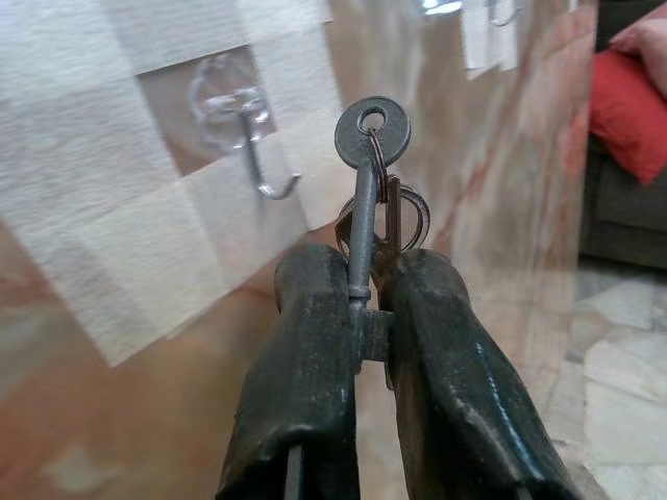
The direct distance between the spot at [621, 474] and the grey keys at [371, 177] works out to 1.085 metres.
From the look of it, the spot at [535, 164] is 0.357 metres from the camera.
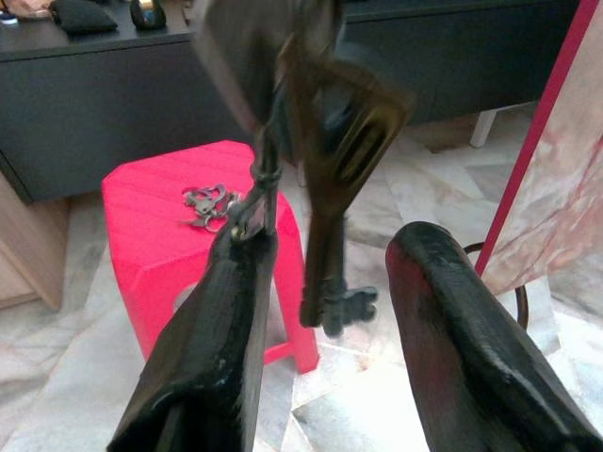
The direct distance between the spot at [80, 380] and the spot at [50, 284] works out to 0.259 metres.
From the look of it, the single large key at [332, 188] is 0.094 metres from the camera.
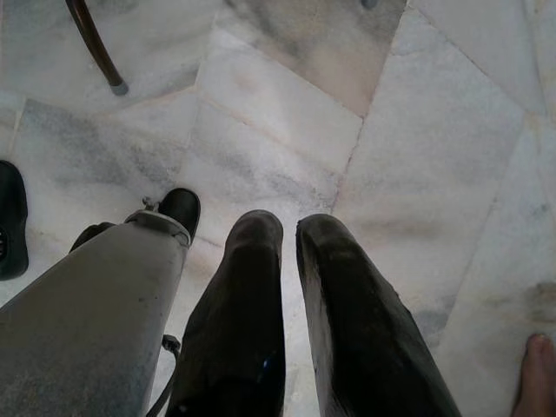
The direct distance between the spot at [381, 115] and the spot at [130, 165] works out to 0.475 metres.
From the look of it, the spot at [159, 176] is 0.622 metres from the camera.
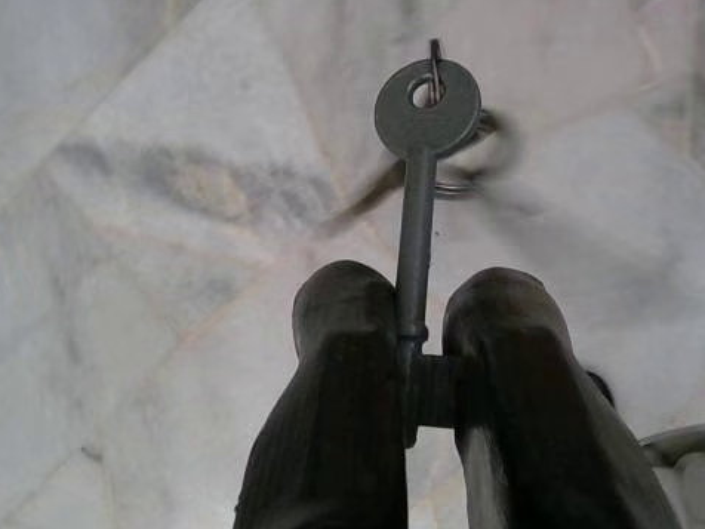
The direct distance between the spot at [289, 128] and the grey metal key at [427, 114] works out to 0.656 metres.
From the look of it, the grey metal key at [427, 114] is 0.099 metres from the camera.
